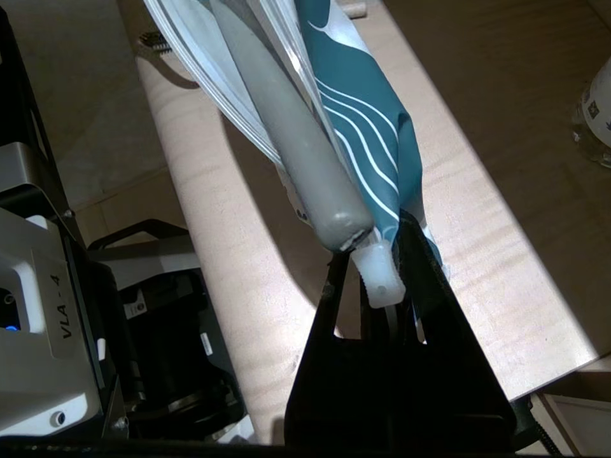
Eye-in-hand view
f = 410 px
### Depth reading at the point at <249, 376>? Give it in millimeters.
I'd estimate 248 mm.

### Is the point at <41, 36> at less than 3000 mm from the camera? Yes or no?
yes

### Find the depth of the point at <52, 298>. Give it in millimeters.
Approximately 362 mm.

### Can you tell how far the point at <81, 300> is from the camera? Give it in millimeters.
398 mm or so.

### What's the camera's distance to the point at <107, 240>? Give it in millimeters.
Roughly 876 mm.

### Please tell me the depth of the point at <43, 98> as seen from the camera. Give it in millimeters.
Its depth is about 1270 mm.

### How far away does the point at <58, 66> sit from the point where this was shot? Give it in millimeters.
That's 1301 mm.

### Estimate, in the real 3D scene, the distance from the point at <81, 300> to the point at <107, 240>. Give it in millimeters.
About 517 mm, straight-line.

